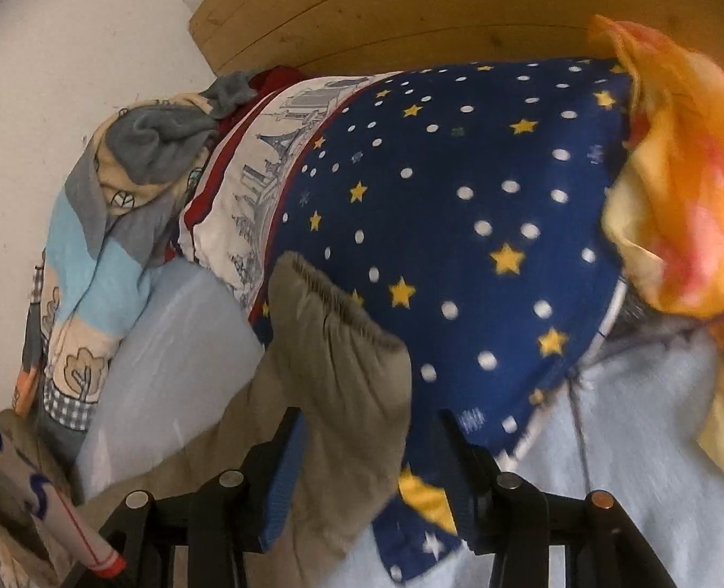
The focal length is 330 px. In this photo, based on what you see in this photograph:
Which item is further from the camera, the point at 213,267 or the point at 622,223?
the point at 213,267

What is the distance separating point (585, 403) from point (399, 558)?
130mm

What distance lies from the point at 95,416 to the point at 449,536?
56.1cm

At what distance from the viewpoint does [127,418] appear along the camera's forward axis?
0.338 m

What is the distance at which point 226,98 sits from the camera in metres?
0.461

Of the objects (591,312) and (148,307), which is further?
(148,307)

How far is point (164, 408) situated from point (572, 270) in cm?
38.2

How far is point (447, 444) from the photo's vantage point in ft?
0.298

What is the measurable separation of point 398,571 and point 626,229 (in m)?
0.212

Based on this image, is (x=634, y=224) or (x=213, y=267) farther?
(x=213, y=267)

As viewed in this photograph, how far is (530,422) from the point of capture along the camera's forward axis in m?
0.140

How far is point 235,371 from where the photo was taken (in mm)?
281

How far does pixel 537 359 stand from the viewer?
0.134 meters

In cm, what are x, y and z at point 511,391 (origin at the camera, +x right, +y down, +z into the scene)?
(6.9, 4.4, 13.7)

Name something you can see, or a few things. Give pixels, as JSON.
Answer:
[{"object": "sleeve cuff", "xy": [340, 346]}]

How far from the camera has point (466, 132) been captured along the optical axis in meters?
0.164

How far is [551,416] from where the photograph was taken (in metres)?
0.140

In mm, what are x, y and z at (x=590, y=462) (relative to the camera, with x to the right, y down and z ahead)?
(112, 79, 117)
